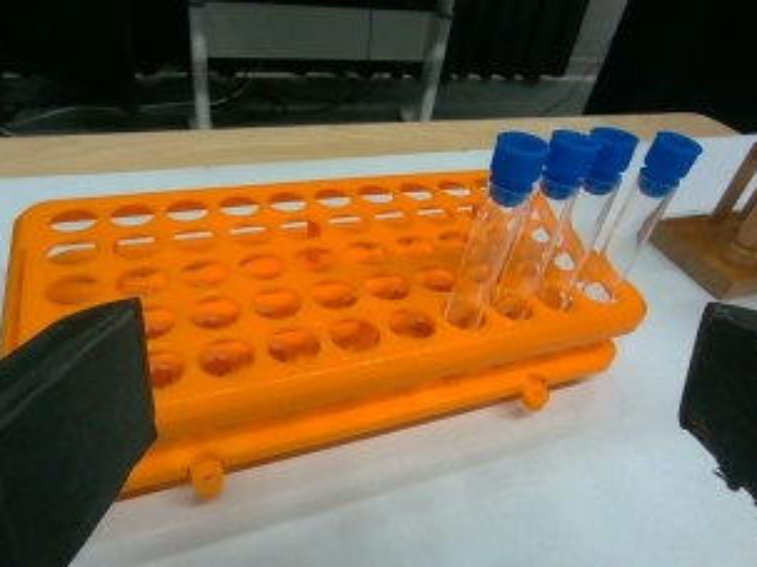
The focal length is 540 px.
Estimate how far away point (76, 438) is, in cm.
6.7
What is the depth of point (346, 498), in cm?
19.8
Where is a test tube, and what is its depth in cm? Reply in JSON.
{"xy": [520, 151], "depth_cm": 16.9}
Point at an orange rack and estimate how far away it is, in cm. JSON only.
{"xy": [288, 276], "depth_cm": 21.3}
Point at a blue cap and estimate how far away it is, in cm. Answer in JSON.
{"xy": [573, 153], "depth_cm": 17.4}
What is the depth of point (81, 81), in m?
1.546
